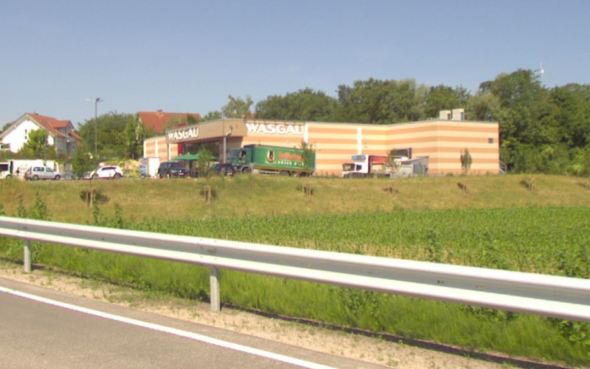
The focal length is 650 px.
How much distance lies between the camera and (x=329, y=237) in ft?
116

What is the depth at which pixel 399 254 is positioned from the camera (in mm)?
28990

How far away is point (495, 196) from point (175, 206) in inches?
1416

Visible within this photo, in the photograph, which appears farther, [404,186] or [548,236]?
[404,186]

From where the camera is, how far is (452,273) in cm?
2432

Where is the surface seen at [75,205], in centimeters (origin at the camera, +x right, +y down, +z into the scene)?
(-1688, 162, 4851)

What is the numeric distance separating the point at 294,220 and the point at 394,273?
76.8 feet

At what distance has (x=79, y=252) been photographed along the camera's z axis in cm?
995

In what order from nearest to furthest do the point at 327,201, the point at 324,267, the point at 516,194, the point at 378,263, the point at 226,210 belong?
the point at 324,267 → the point at 378,263 → the point at 226,210 → the point at 327,201 → the point at 516,194

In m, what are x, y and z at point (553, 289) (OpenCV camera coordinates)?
(7.82, 3.08, 21.01)

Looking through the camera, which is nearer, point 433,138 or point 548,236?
point 548,236

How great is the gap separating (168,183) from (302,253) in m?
28.3

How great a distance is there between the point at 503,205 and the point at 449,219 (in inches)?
850

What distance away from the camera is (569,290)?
20.9m

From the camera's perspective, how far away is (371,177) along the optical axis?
2715 inches

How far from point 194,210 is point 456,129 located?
39.9m

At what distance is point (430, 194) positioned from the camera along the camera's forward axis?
67.7 meters

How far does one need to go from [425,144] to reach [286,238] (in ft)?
154

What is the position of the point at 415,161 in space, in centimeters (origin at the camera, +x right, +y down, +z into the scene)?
(1408, -267, 7889)

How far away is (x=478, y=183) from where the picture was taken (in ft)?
245

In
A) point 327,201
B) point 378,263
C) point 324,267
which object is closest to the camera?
point 324,267

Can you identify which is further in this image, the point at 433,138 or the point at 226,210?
the point at 433,138

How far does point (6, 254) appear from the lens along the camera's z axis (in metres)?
11.1
